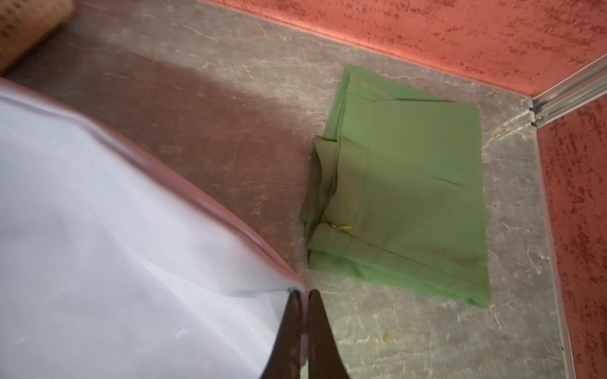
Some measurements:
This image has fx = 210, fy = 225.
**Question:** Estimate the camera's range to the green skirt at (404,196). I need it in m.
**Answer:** 0.237 m

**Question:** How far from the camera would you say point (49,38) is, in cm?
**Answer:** 28.8 cm

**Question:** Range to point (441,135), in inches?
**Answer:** 10.4 in

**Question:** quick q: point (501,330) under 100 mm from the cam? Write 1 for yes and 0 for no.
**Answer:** 0

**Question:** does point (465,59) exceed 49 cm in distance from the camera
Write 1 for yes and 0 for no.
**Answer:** 0

